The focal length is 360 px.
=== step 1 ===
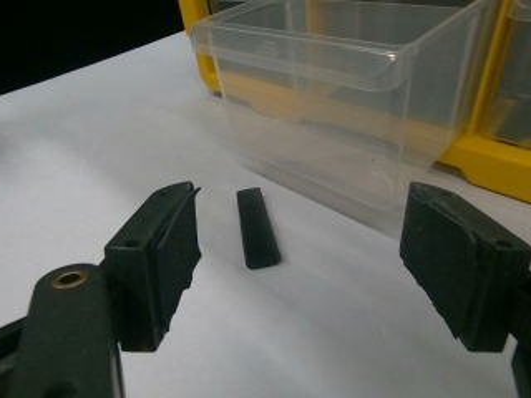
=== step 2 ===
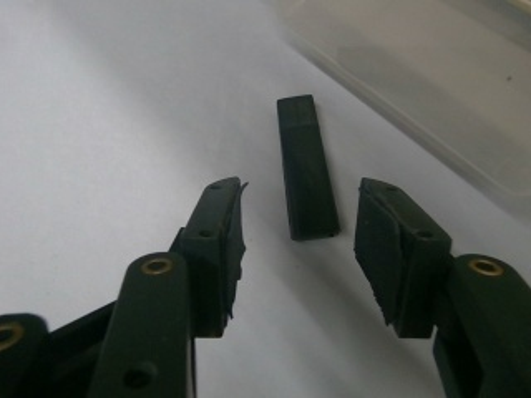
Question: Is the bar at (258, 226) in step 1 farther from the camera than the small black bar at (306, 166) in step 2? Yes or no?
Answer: Yes.

